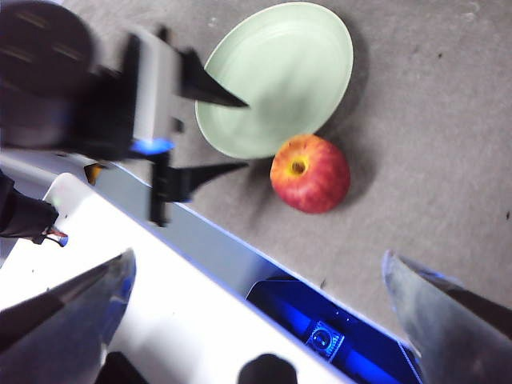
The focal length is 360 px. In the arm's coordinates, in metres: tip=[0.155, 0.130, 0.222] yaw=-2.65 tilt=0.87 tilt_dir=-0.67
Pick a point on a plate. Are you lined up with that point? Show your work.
Plate: pixel (276, 76)
Going straight down, the gripper lands at: (364, 310)
Gap right in the picture: about -0.077 m
Gap up in the picture: about 0.274 m
Picture right, in the arm's axes = (cos(yaw), sin(yaw)) = (cos(-2.65), sin(-2.65)) = (-0.882, -0.472)
Picture up, in the arm's axes = (-sin(yaw), cos(yaw)) = (0.472, -0.882)
Move = gap right * picture right + gap up * picture up = -0.077 * (-0.882, -0.472) + 0.274 * (0.472, -0.882) = (0.197, -0.205) m
Goal = tip + move = (0.155, 0.130) + (0.197, -0.205) = (0.352, -0.075) m
Distance to move = sqrt(0.197^2 + (-0.205)^2) = 0.284 m
Lined up (within 0.02 m)? 0.284 >= 0.02, so no
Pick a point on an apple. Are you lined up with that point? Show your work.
Apple: pixel (311, 172)
Going straight down, the gripper lands at: (364, 310)
Gap right in the picture: about -0.022 m
Gap up in the picture: about 0.108 m
Picture right, in the arm's axes = (cos(yaw), sin(yaw)) = (cos(-2.65), sin(-2.65)) = (-0.882, -0.472)
Picture up, in the arm's axes = (-sin(yaw), cos(yaw)) = (0.472, -0.882)
Move = gap right * picture right + gap up * picture up = -0.022 * (-0.882, -0.472) + 0.108 * (0.472, -0.882) = (0.070, -0.085) m
Goal = tip + move = (0.155, 0.130) + (0.070, -0.085) = (0.225, 0.045) m
Distance to move = sqrt(0.070^2 + (-0.085)^2) = 0.110 m
Lined up (within 0.02 m)? 0.110 >= 0.02, so no
